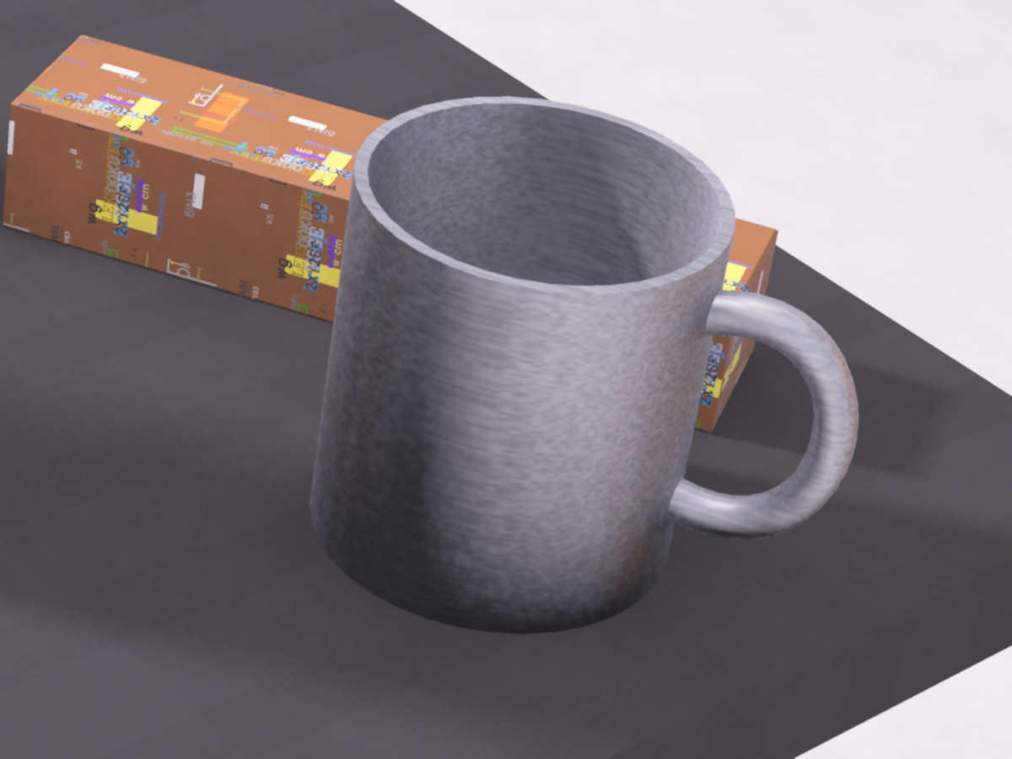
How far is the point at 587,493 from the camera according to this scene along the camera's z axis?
72.1 centimetres

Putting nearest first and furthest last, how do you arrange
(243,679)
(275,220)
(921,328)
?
1. (243,679)
2. (275,220)
3. (921,328)

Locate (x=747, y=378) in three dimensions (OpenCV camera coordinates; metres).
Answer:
(0.061, 0.000, 0.841)

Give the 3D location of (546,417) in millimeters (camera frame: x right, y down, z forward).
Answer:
(9, 8, 706)

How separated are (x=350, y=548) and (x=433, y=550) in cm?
2.4

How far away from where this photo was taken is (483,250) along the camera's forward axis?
77.7 cm

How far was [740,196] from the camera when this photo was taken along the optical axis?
2771mm

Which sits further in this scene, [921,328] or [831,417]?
[921,328]

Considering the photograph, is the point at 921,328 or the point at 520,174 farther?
the point at 921,328

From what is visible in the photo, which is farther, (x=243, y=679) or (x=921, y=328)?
(x=921, y=328)

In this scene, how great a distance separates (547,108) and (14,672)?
17.7 centimetres

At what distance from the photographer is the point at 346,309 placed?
0.726 metres

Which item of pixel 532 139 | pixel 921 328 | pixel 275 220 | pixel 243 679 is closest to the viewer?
pixel 243 679

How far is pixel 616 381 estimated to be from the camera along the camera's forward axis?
706 millimetres

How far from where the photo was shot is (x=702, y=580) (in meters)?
0.765

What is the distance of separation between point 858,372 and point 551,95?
2038 mm

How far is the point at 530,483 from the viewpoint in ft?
2.347

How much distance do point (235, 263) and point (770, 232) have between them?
0.442ft

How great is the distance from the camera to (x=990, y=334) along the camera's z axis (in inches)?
103.86

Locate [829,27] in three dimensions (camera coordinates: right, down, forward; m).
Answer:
(0.299, -0.326, 3.063)

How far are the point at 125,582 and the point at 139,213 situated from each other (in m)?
0.135

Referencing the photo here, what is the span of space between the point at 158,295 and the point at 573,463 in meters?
0.163

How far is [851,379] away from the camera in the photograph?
721 mm
